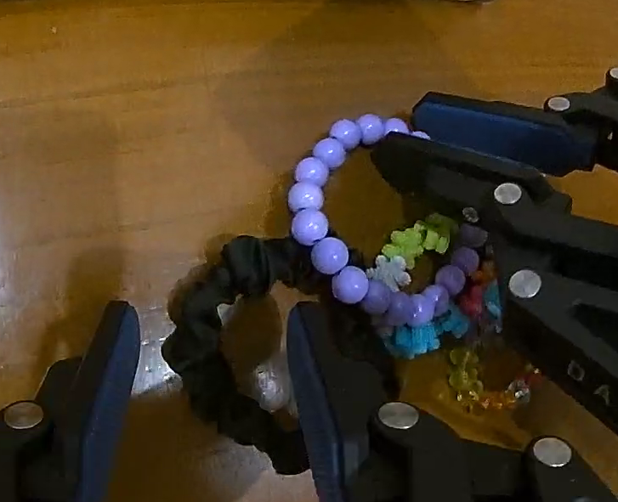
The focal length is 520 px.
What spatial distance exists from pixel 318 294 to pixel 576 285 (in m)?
0.072

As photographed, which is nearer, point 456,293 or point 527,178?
point 527,178

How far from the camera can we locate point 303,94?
6.11 inches

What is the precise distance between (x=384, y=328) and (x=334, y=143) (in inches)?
2.17

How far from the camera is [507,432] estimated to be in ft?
0.576

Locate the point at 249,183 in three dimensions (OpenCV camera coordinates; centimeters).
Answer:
(-1.7, -1.9, 14.4)

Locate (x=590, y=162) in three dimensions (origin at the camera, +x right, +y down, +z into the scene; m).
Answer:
(0.081, -0.022, 0.132)

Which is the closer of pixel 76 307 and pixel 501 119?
pixel 76 307

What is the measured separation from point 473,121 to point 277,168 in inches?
2.43

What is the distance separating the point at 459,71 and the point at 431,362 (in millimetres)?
106

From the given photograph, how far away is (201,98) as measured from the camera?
0.462ft

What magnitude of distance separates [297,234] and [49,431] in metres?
0.081

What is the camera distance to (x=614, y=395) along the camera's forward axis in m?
0.084

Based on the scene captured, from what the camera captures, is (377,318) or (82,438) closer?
(82,438)

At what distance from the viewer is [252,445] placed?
0.411 ft

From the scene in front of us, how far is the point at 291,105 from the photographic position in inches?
6.02

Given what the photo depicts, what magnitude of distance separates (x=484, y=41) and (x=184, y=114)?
0.132 m

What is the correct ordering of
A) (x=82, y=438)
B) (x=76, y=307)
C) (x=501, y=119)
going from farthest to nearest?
(x=501, y=119)
(x=76, y=307)
(x=82, y=438)

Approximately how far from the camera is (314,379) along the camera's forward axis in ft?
0.320

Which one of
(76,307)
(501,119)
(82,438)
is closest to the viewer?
(82,438)

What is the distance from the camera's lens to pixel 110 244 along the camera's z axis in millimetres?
126

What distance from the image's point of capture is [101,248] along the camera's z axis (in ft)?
0.411

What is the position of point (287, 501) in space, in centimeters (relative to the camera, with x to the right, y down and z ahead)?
(-0.4, 7.3, 13.9)
